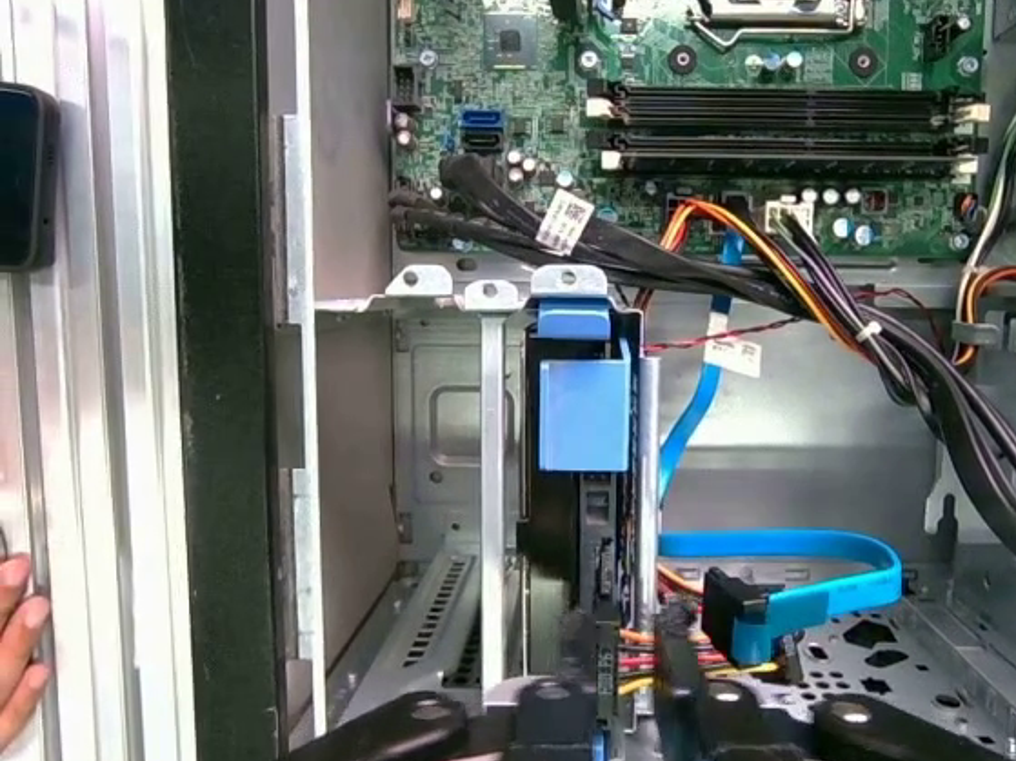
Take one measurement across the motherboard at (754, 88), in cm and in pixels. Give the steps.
Real span ≈ 24.1 cm
Endpoints: (391, 88), (980, 88)
Apparent span = 980 − 391 = 589 px
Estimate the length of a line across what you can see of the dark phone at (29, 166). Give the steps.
Real span ≈ 7.7 cm
Endpoints: (29, 88), (29, 269)
Apparent span = 269 − 88 = 181 px
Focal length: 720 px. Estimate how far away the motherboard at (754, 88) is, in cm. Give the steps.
Distance = focal length × real span ÷ apparent span = 720 × 24.1 ÷ 589 = 29.5 cm
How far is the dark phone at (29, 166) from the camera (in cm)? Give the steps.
Distance = focal length × real span ÷ apparent span = 720 × 7.7 ÷ 181 = 30.6 cm
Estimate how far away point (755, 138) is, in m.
0.289
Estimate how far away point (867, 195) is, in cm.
29.3
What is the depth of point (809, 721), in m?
0.104
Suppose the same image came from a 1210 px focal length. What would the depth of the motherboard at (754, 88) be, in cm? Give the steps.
Distance = focal length × real span ÷ apparent span = 1210 × 24.1 ÷ 589 = 49.5 cm
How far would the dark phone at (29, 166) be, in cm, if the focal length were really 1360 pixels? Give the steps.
Distance = focal length × real span ÷ apparent span = 1360 × 7.7 ÷ 181 = 57.9 cm
